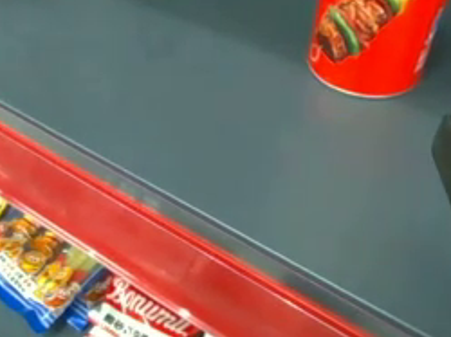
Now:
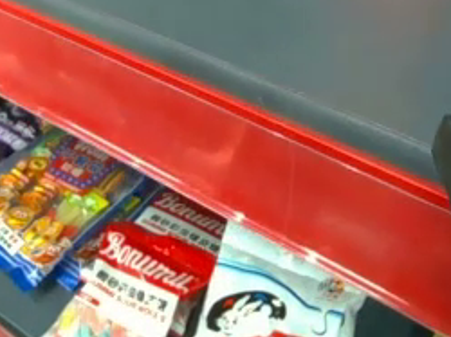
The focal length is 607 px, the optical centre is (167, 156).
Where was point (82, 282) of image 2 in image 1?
[90, 323]
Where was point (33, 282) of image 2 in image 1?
[45, 323]
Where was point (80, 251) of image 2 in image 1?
[88, 293]
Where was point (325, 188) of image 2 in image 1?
[291, 327]
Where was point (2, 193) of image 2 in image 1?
[16, 238]
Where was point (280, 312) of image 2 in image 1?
out of view
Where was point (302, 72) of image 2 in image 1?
[275, 226]
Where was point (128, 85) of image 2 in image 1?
[139, 228]
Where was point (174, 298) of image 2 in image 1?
out of view
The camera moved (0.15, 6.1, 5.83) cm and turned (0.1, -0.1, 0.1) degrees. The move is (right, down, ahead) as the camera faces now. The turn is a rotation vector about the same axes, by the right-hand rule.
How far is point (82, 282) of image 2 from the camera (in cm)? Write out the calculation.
Same point in image 1: (90, 323)
Lens distortion: small
Without the rotation = (90, 323) rotated by (-0.1, 0.1, -0.1) degrees = (91, 324)
Shift in y = 324 − 282 = 42 px
Pixels from centre = 324 − 156 = 168 px
Depth = (focal length × move down − pixels from centre × move ahead) ÷ shift = (607 × 6.1 − 168 × 5.83) ÷ 42 = (3702.7 − 979.44) ÷ 42 = 2723.26 ÷ 42 = 64.8 cm
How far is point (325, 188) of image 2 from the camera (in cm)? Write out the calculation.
Same point in image 1: (291, 327)
Lens distortion: small
Without the rotation = (291, 327) rotated by (-0.1, 0.1, -0.1) degrees = (292, 328)
Shift in y = 328 − 188 = 140 px
Pixels from centre = 328 − 156 = 172 px
Depth = (focal length × move down − pixels from centre × move ahead) ÷ shift = (607 × 6.1 − 172 × 5.83) ÷ 140 = (3702.7 − 1002.76) ÷ 140 = 2699.94 ÷ 140 = 19.3 cm
